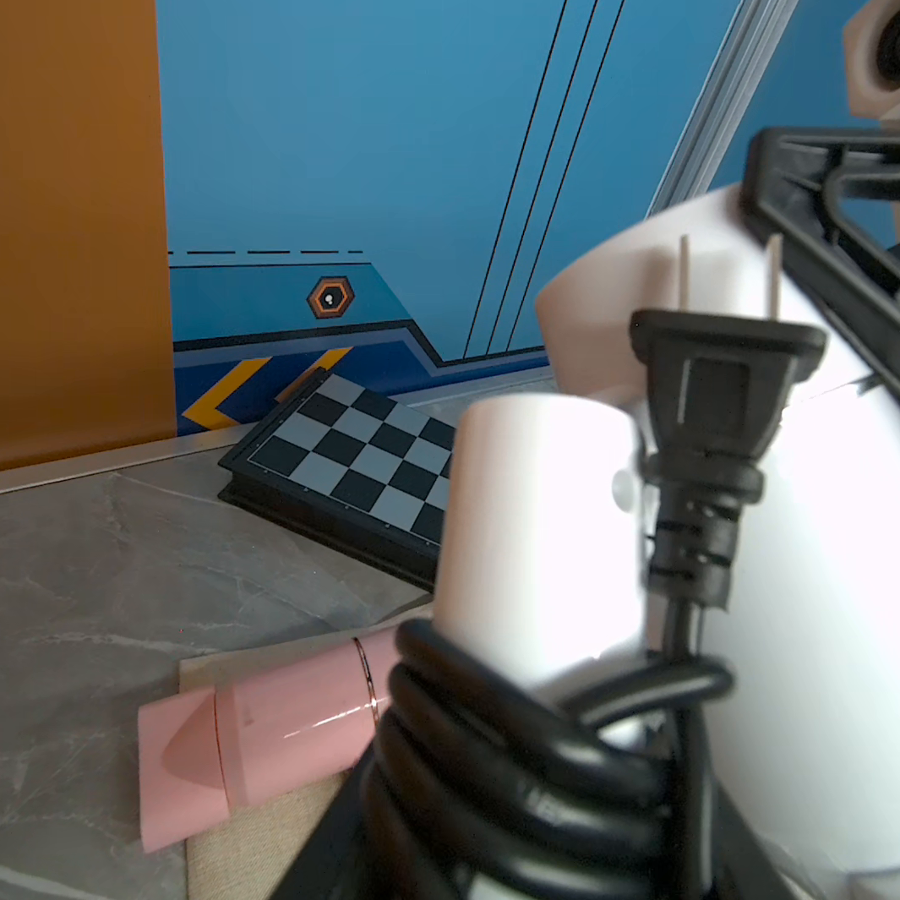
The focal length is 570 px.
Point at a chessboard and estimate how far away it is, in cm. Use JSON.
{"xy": [339, 468], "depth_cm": 48.9}
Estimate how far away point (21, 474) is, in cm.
43.5
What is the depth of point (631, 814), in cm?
6.4
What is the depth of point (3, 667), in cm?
33.9
